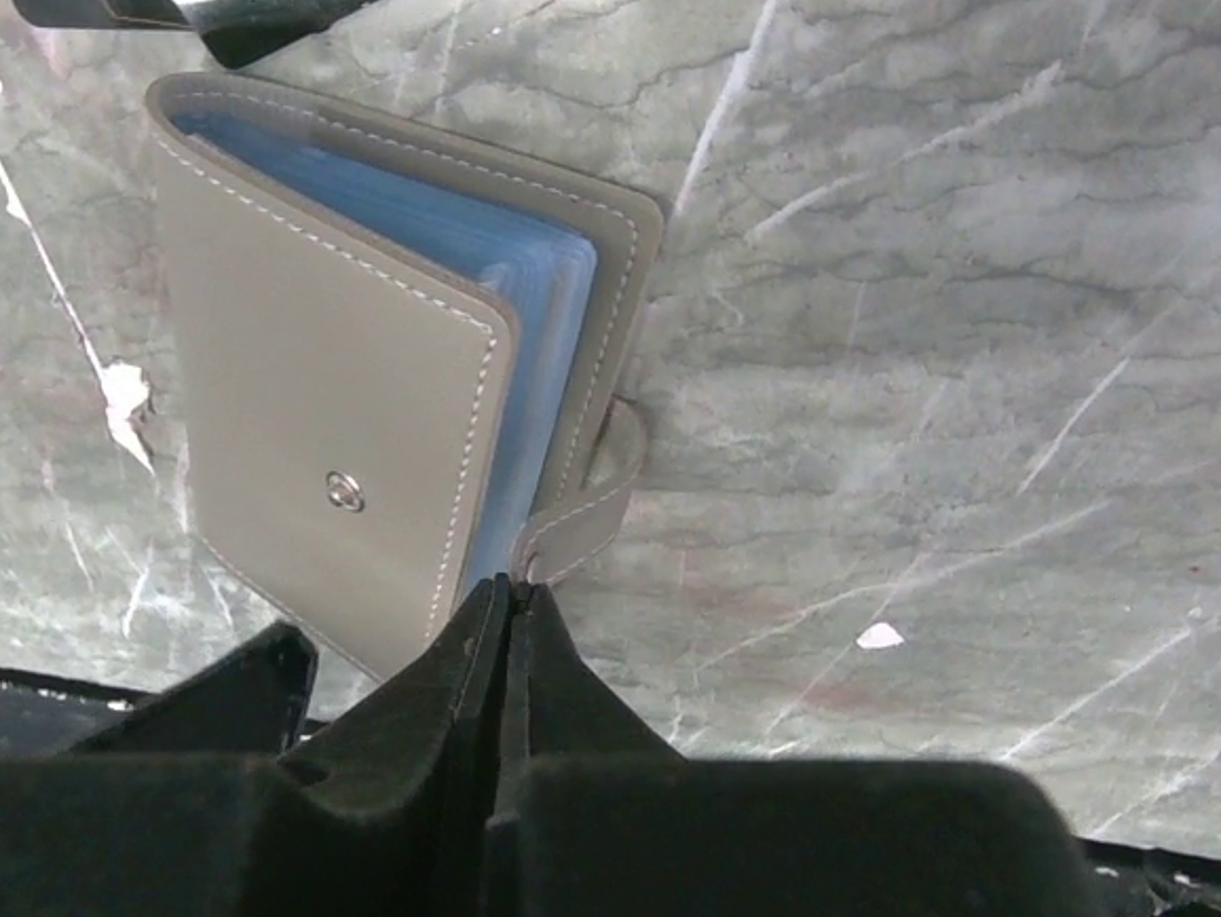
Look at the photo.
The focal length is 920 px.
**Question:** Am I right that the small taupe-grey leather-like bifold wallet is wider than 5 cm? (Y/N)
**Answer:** Y

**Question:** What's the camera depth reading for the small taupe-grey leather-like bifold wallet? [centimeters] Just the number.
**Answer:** 12.1

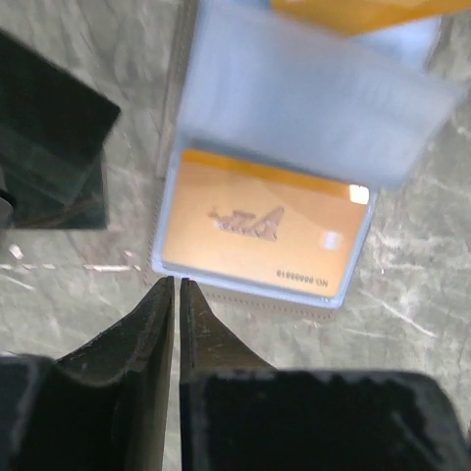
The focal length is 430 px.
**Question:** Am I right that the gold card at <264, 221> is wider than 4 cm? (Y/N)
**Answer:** Y

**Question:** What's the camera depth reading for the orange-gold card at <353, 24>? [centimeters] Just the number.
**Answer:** 16.5

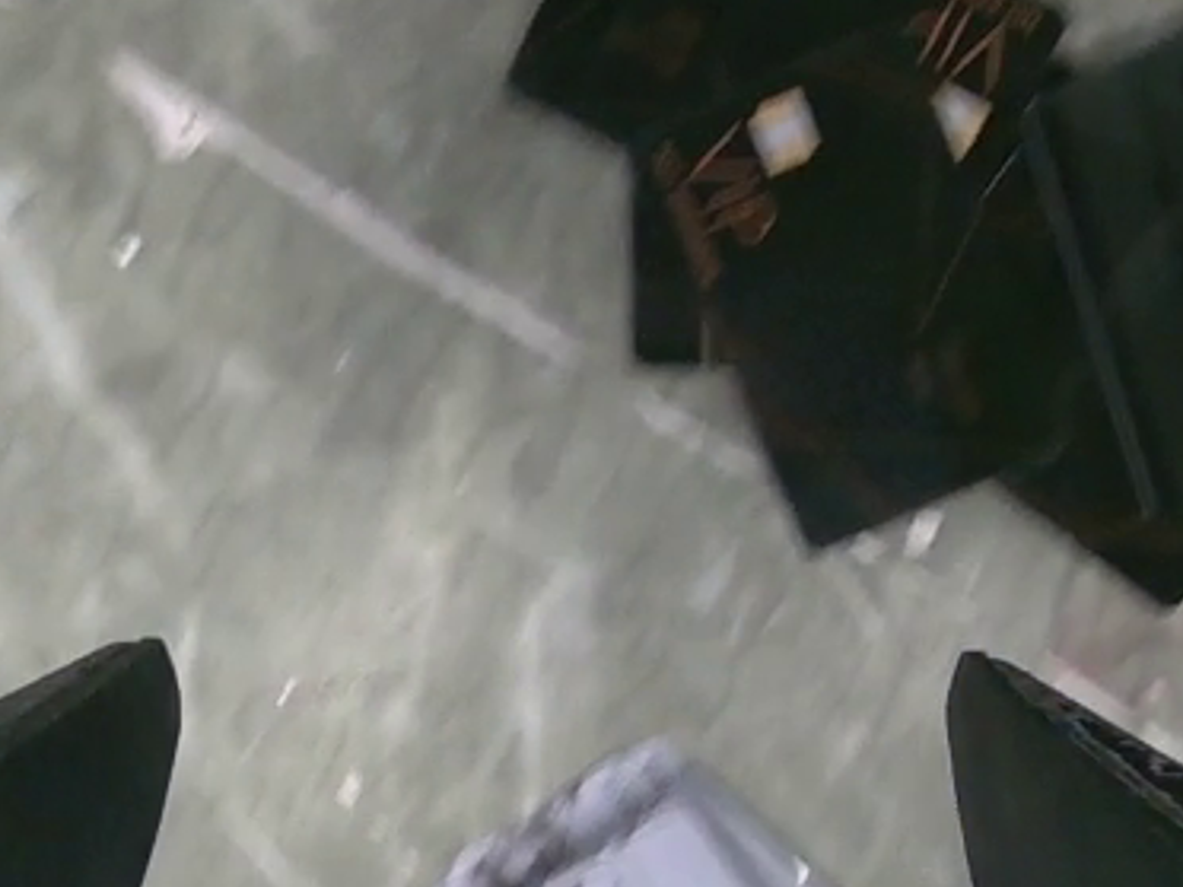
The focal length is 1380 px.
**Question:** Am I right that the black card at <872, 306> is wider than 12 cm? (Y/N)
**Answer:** N

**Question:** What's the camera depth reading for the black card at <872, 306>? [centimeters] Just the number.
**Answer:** 25.3

